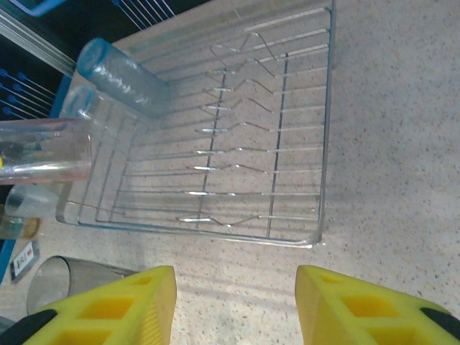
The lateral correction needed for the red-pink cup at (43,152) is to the left.
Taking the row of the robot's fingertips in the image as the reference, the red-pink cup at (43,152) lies above it.
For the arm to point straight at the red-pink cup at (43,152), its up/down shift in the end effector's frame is 0.049 m down.
